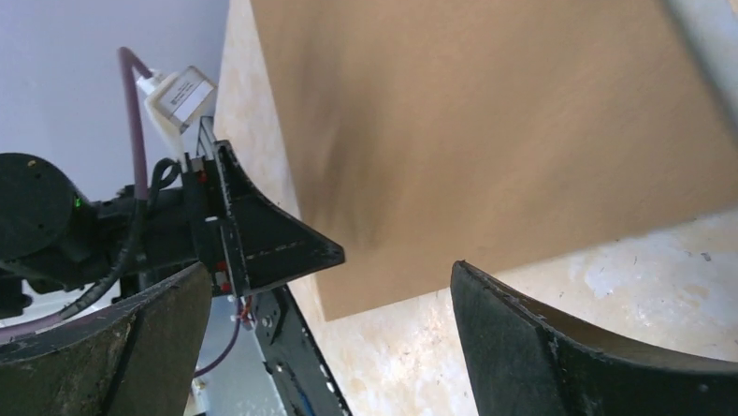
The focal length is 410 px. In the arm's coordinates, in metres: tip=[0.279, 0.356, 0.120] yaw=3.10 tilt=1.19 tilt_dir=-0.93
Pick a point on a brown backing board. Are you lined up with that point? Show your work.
Brown backing board: pixel (499, 112)
Going straight down, the gripper lands at: (506, 247)
Gap right in the image ~ -0.004 m
Gap up in the image ~ 0.069 m
Image right, in the arm's axes = (cos(yaw), sin(yaw)) = (cos(3.10), sin(3.10)) = (-0.999, 0.042)
Image up, in the arm's axes = (-sin(yaw), cos(yaw)) = (-0.042, -0.999)
Move = gap right * image right + gap up * image up = -0.004 * (-0.999, 0.042) + 0.069 * (-0.042, -0.999) = (0.001, -0.069) m
Goal = tip + move = (0.279, 0.356) + (0.001, -0.069) = (0.280, 0.287) m
Distance to move = sqrt(0.001**2 + (-0.069)**2) = 0.069 m
Lined up (within 0.02 m)? 0.069 >= 0.02, so no
